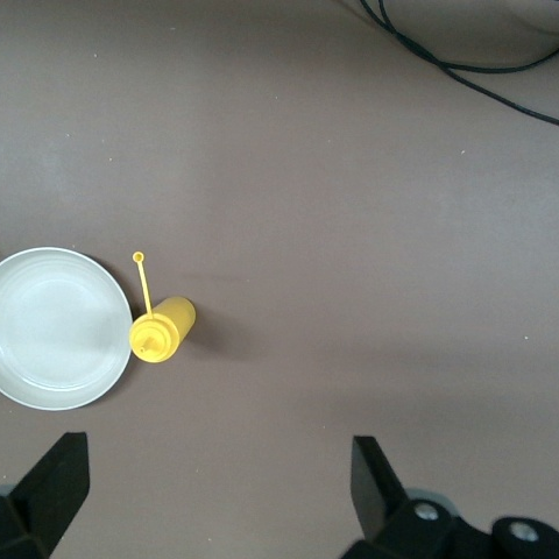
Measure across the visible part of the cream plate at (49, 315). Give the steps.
Actual size ≈ 19.7 cm
Edges: (43, 409), (55, 249)
Size in the image = √((55 − 43)² + (409 − 249)²) = 160 px
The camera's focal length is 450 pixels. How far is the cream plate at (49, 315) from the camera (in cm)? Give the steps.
Distance = focal length × actual size ÷ size in the image = 450 × 19.7 ÷ 160 = 55.4 cm
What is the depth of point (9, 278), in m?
0.541
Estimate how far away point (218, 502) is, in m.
0.587
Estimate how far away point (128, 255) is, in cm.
55.6
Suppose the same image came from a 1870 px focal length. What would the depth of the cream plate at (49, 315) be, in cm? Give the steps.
Distance = focal length × actual size ÷ size in the image = 1870 × 19.7 ÷ 160 = 230.2 cm
